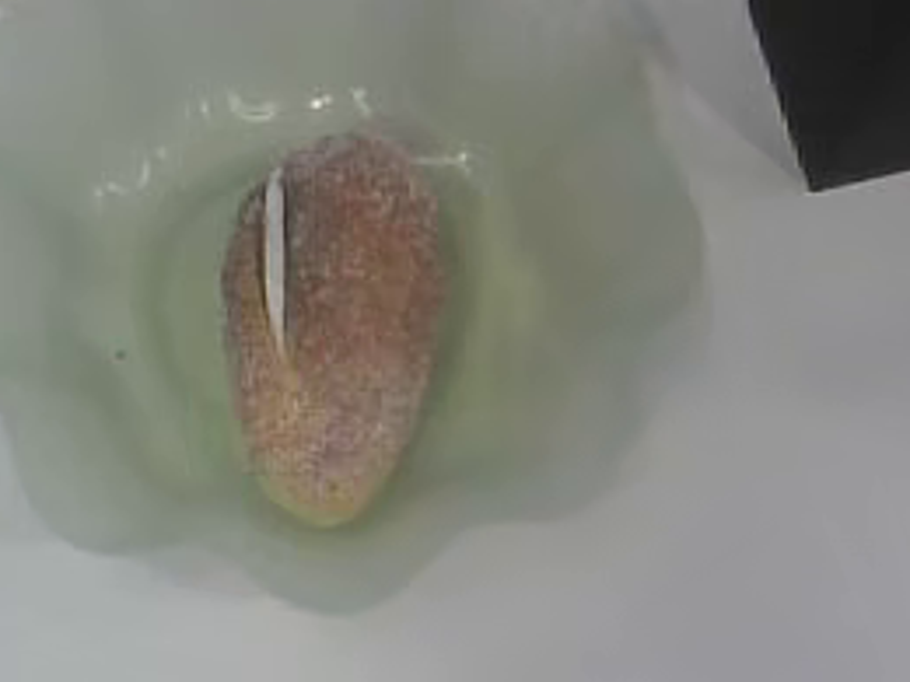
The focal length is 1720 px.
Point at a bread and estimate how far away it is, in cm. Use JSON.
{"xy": [334, 337], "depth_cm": 45.5}
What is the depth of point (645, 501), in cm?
50.8
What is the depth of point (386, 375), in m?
0.457
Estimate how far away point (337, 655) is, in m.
0.492
